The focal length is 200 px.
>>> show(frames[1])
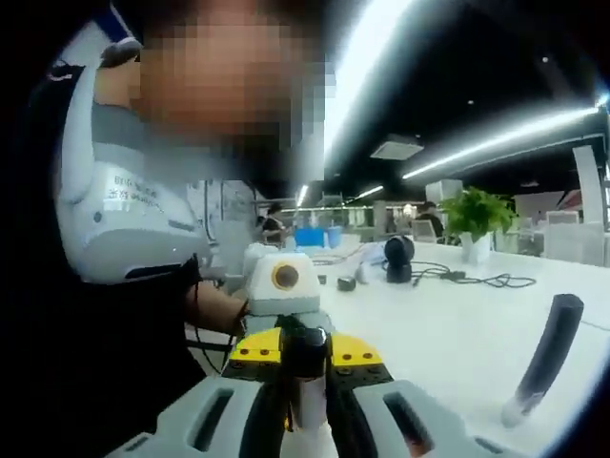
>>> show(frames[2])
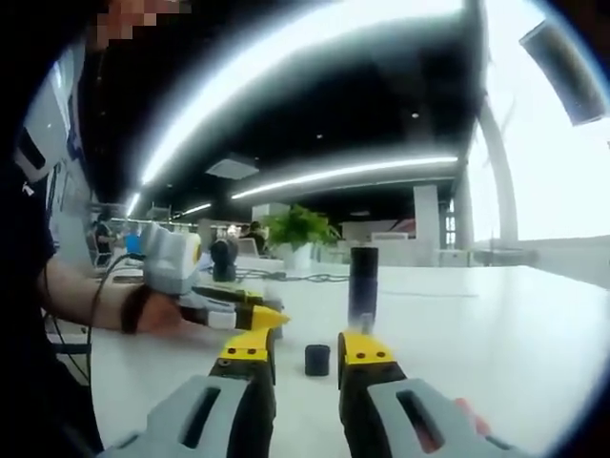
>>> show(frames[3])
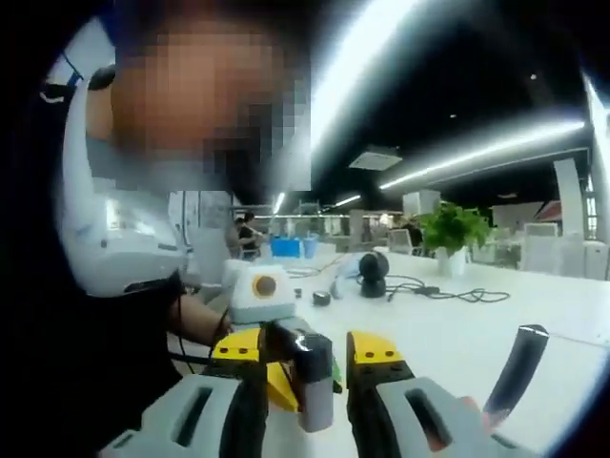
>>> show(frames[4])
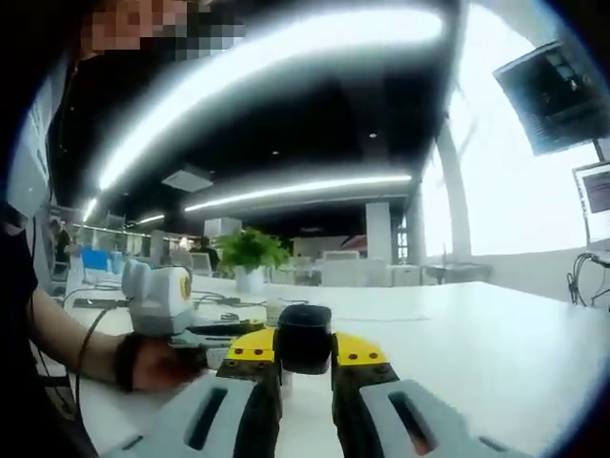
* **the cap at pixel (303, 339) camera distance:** 0.10 metres
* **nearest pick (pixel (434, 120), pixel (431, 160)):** pixel (434, 120)
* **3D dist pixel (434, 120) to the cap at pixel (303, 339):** 3.23 metres
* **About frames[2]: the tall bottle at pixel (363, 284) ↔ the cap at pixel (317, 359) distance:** 0.10 metres
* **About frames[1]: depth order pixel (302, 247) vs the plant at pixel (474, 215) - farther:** pixel (302, 247)
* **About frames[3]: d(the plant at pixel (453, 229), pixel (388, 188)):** 4.76 metres
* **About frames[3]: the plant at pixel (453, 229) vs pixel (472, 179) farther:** pixel (472, 179)
